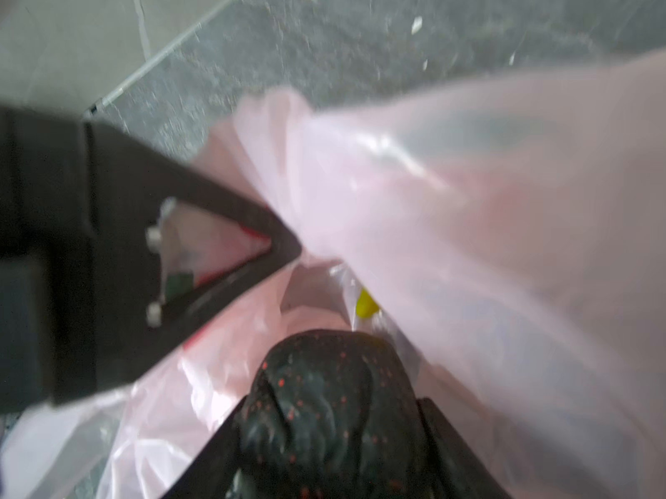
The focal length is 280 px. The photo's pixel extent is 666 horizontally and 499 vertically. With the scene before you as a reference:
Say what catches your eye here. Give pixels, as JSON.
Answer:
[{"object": "small yellow fruit", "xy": [366, 302]}]

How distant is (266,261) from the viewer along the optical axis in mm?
118

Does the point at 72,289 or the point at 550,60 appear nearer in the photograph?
the point at 72,289

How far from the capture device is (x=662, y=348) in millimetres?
117

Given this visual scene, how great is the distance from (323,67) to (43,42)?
321mm

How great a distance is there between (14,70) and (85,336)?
431mm

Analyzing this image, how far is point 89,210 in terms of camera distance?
0.061 meters

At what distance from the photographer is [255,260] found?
0.380 feet

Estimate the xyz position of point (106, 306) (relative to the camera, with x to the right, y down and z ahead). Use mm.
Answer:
(-56, 13, 70)

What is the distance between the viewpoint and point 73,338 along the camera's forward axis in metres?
0.067

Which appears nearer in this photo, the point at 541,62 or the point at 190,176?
the point at 190,176

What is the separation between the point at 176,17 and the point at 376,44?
27.4 centimetres

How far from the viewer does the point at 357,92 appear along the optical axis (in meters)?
0.207

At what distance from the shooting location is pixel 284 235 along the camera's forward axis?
12.5 cm

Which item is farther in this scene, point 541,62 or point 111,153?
point 541,62

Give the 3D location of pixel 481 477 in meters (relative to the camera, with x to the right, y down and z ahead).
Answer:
(0.032, 0.046, 0.059)

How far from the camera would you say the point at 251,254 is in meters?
0.118

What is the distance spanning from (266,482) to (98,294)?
0.186ft
